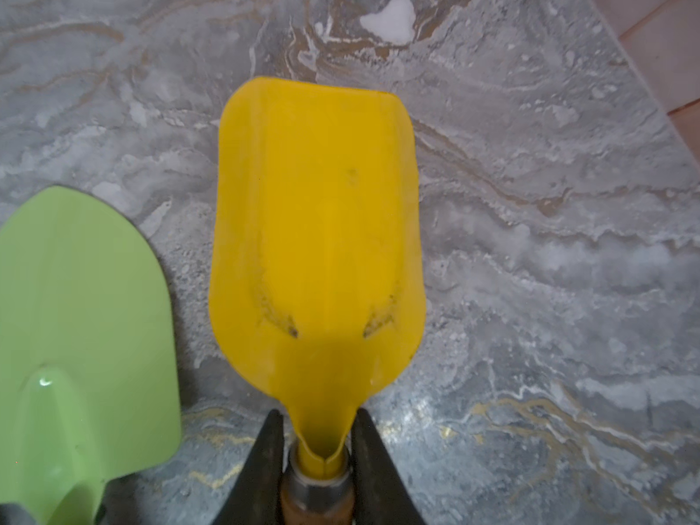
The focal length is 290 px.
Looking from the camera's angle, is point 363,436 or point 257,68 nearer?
point 363,436

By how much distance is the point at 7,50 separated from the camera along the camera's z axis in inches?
3.93

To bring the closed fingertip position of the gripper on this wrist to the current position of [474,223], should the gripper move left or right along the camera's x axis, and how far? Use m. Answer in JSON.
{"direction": "right", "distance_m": 0.059}

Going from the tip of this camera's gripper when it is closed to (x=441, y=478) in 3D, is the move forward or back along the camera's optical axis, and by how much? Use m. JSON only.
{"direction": "forward", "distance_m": 0.024}

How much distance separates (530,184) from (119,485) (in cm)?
19.5

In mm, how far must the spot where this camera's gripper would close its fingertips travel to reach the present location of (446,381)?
53

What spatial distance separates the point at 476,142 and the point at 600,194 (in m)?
0.06

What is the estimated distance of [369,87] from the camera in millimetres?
119

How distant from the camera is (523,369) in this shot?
0.12 meters

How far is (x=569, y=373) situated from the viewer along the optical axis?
128 millimetres

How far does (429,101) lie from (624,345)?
0.12 m

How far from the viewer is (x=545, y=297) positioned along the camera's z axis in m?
0.13

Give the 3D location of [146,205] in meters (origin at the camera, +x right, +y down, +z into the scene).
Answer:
(-0.079, -0.021, 0.106)

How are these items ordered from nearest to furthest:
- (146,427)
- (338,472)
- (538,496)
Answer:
(338,472), (146,427), (538,496)

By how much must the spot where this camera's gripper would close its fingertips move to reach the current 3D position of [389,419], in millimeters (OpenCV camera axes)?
(24, 7, 22)

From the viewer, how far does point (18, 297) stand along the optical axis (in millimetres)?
98

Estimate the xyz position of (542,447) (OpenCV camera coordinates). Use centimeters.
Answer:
(7.5, 6.8, 12.5)

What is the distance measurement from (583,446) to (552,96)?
133mm

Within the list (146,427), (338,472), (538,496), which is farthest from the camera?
(538,496)

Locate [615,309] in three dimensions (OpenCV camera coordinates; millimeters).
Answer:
(106, 18, 131)

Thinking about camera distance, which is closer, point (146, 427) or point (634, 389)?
point (146, 427)

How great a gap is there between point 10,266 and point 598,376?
23.3 centimetres

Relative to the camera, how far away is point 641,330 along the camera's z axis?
0.13 metres

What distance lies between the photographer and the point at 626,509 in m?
0.13

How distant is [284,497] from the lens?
0.07 meters

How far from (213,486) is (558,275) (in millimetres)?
156
